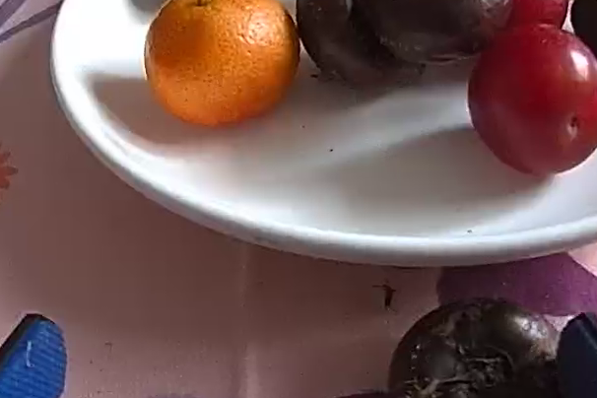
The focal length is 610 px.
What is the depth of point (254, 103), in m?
0.17
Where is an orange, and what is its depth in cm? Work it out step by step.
Location: (222, 48)
Opposite edges: (145, 52), (298, 52)
Span in the image = 298 − 145 = 153 px
Real span ≈ 4.5 cm
Depth = focal length × real span ÷ span in the image = 610 × 4.5 ÷ 153 = 17.9 cm
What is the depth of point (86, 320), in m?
0.16
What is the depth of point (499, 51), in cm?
14.6
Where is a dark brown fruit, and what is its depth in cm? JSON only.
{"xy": [474, 373], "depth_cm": 11.1}
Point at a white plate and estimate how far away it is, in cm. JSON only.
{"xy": [386, 177], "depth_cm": 16.7}
